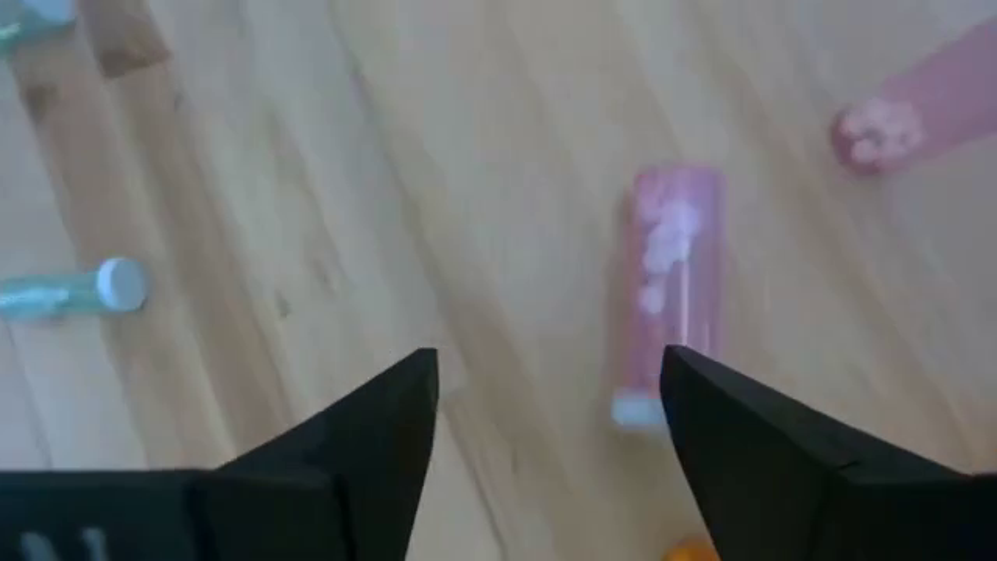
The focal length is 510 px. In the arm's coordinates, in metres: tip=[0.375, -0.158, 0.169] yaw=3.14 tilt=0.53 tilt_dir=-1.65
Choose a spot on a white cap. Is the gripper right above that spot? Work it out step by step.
White cap: pixel (122, 287)
Where the gripper would land: (509, 369)
Offset right in the image ≈ -0.200 m
Offset up in the image ≈ 0.041 m
Image right, in the arm's axes = (cos(yaw), sin(yaw)) = (cos(3.14), sin(3.14)) = (-1.000, 0.002)
Image up, in the arm's axes = (-sin(yaw), cos(yaw)) = (-0.002, -1.000)
Move = offset right × image right + offset up × image up = -0.200 × (-1.000, 0.002) + 0.041 × (-0.002, -1.000) = (0.200, -0.041) m
Goal = tip + move = (0.375, -0.158) + (0.200, -0.041) = (0.575, -0.199) m
Length of the move = √(0.200² + (-0.041)²) = 0.204 m
Lined up (within 0.02 m)? 0.204 ≥ 0.02, so no
